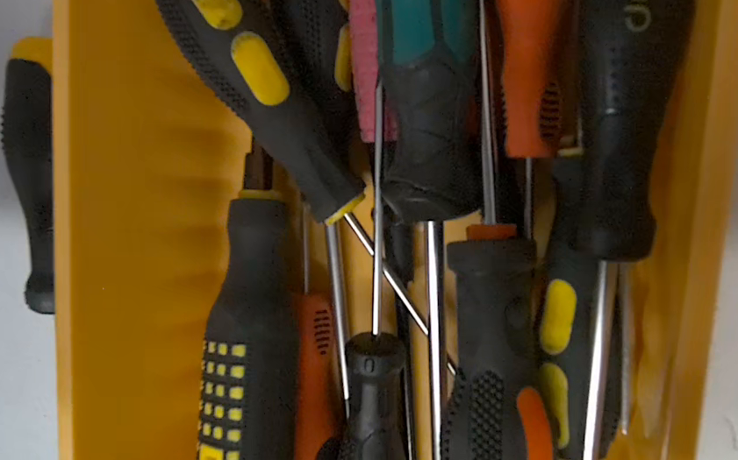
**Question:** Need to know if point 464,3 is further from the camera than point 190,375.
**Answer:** no

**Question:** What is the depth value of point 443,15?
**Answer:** approx. 0.146 m

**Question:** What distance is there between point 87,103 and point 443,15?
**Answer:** approx. 0.098 m

